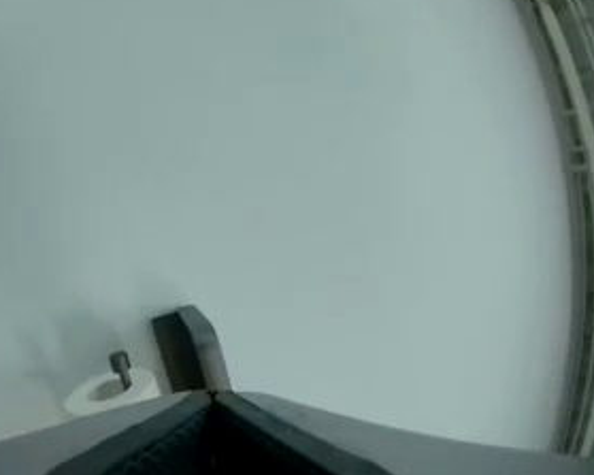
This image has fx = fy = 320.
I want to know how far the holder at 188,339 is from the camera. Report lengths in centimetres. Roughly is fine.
Approx. 26 centimetres.
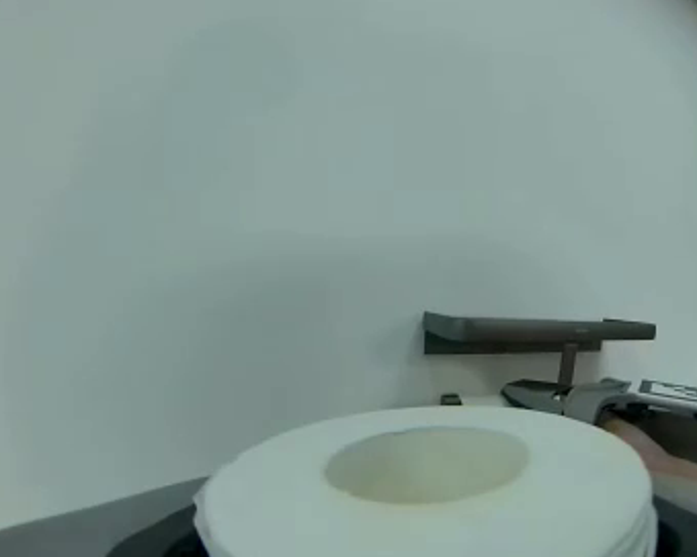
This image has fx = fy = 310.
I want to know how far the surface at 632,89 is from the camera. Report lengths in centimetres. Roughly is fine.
Approx. 43 centimetres.
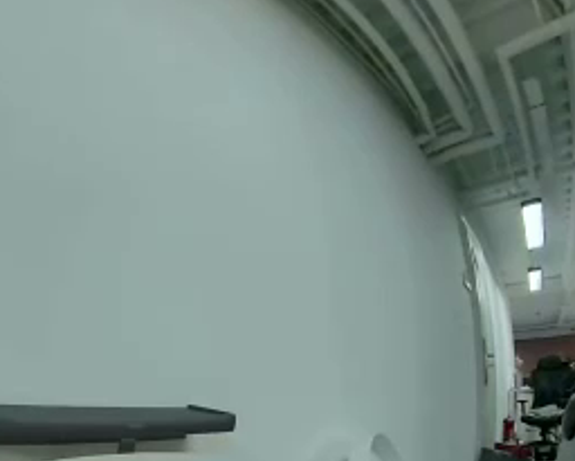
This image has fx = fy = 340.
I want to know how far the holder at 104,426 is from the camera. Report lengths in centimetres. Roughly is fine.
Approx. 23 centimetres.
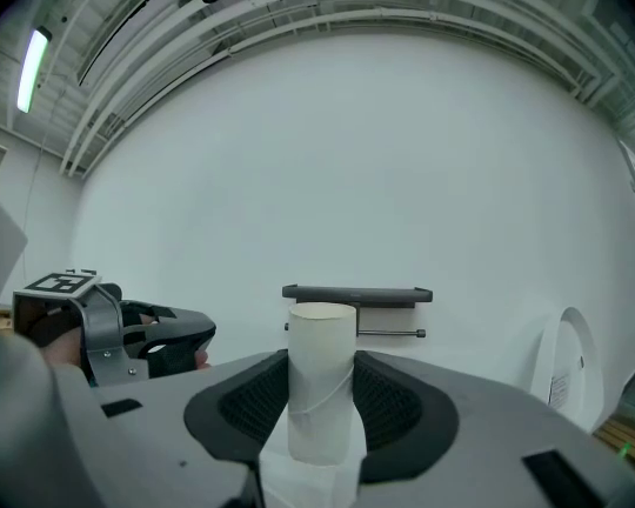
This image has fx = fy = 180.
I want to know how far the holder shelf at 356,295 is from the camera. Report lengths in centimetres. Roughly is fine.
Approx. 31 centimetres.
